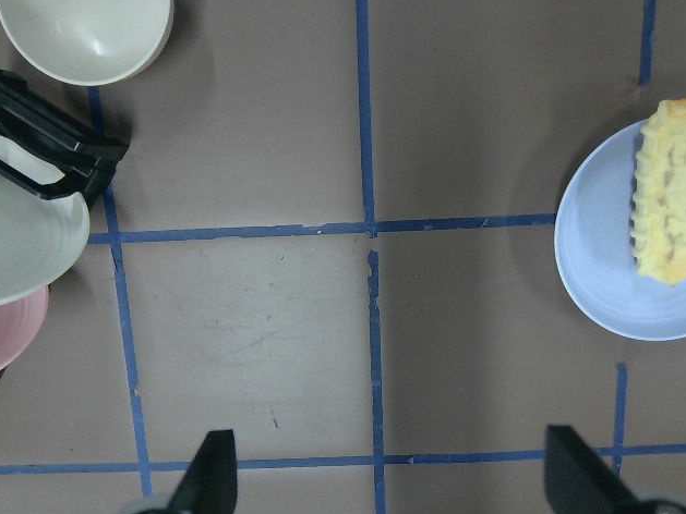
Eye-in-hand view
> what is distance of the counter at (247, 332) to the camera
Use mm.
About 492 mm.
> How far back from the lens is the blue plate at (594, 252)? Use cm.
About 46.4 cm.
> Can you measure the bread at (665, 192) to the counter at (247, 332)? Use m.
About 0.394 m.
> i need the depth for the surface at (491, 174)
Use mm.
About 458 mm.
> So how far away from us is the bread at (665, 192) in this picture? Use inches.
About 16.8 in.
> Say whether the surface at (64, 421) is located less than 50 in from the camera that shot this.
Yes.
